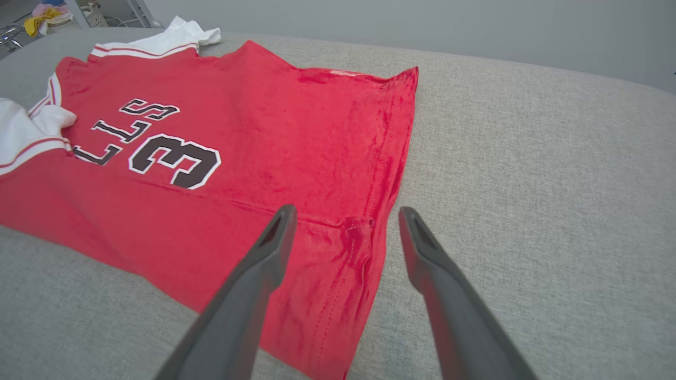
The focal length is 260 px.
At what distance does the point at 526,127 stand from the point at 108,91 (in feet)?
1.404

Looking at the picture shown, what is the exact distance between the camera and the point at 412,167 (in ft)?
0.657

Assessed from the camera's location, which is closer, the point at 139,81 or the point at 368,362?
the point at 368,362

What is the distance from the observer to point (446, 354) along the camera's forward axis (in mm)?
64

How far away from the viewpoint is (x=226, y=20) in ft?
2.001

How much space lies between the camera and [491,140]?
21.2 centimetres

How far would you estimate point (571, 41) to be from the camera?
406 millimetres

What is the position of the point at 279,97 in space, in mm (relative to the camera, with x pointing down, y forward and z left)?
(-87, 245, 54)

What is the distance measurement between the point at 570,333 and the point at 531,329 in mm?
22

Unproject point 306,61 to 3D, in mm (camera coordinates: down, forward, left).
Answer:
(-147, 297, 34)

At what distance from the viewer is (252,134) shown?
0.729 ft

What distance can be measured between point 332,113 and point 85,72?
31.8 cm

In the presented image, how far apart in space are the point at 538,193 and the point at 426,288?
16.0cm

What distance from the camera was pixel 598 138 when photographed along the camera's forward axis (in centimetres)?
21.0

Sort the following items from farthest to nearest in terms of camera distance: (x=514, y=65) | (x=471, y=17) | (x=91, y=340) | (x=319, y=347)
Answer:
(x=471, y=17)
(x=514, y=65)
(x=91, y=340)
(x=319, y=347)

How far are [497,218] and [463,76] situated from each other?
6.64 inches

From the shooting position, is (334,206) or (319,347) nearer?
(319,347)

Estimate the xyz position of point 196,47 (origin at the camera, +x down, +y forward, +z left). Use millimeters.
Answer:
(-173, 309, 169)

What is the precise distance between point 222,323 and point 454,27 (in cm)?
56.1

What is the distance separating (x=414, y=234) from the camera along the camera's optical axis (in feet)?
0.293

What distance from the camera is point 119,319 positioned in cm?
16.1

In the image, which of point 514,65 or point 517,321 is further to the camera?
point 514,65

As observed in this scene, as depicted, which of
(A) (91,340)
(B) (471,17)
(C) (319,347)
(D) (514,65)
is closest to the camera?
(C) (319,347)
